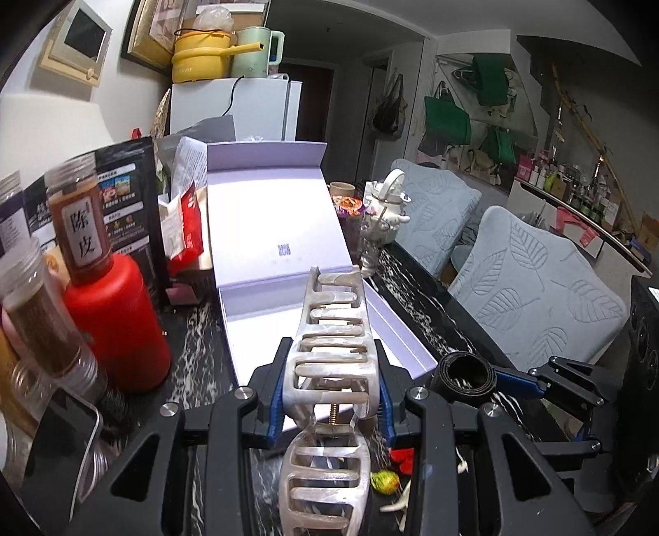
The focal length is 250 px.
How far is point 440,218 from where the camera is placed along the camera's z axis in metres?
0.764

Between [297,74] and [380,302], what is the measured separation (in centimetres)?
382.7

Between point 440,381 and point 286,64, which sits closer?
point 440,381

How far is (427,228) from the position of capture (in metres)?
0.806

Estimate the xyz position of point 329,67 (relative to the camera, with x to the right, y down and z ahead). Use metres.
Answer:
(0.022, -3.098, 2.754)

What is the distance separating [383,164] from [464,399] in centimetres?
243.6

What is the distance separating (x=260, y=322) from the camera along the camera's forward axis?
0.369 meters

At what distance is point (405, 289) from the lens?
0.501m

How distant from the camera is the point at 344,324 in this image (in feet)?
0.380

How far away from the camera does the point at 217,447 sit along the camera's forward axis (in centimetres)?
5.3

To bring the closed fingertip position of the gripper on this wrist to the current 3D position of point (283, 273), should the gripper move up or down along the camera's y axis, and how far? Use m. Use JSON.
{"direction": "up", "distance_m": 0.043}

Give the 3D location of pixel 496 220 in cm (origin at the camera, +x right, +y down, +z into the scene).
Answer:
(40.6, -14.0, 49.9)

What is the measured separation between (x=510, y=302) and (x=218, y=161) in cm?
66.5

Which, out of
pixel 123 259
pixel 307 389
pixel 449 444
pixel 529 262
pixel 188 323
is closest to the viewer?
pixel 449 444

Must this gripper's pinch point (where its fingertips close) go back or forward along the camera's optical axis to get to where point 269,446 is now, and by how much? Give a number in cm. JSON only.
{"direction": "back", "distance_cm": 6.5}

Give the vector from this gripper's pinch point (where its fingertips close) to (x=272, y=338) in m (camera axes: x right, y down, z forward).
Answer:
(-0.080, 0.049, 0.218)

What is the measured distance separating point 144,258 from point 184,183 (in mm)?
244

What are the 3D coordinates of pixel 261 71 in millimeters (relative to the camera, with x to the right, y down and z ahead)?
(-257, -801, 707)

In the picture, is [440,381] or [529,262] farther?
[529,262]

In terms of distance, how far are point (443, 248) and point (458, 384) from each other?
695mm

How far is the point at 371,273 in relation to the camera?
20.50 inches

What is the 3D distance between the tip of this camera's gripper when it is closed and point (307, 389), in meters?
0.046

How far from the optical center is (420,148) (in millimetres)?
1687

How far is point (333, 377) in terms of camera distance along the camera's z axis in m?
0.085

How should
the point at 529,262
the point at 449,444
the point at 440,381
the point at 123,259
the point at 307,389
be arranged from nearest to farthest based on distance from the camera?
the point at 449,444 → the point at 307,389 → the point at 440,381 → the point at 123,259 → the point at 529,262

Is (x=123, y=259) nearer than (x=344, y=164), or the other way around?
(x=123, y=259)

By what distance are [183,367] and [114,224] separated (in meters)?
0.210
